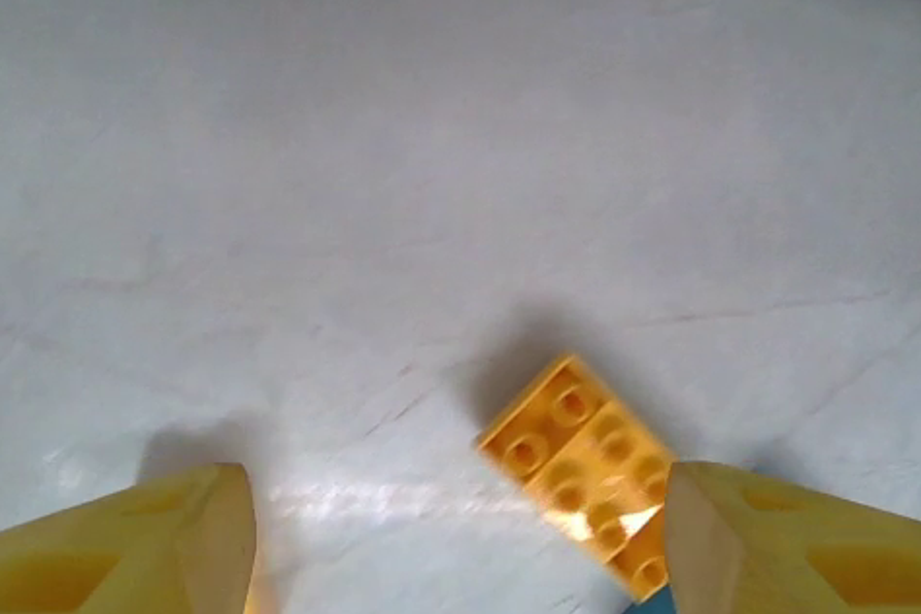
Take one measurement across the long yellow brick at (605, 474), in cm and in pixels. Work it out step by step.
Physical size ≈ 3.1 cm
Edges: (558, 524), (648, 430)
Apparent size = sqrt((648 - 558)^2 + (524 - 430)^2) = 130 px
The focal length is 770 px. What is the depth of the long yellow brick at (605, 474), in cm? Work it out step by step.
Depth = focal length * physical size / apparent size = 770 * 3.1 / 130 = 18.4 cm
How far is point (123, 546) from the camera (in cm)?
6.9
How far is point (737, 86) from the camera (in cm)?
19.8
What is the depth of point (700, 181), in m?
0.200
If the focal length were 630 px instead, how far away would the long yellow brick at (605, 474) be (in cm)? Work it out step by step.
Depth = focal length * physical size / apparent size = 630 * 3.1 / 130 = 15.0 cm
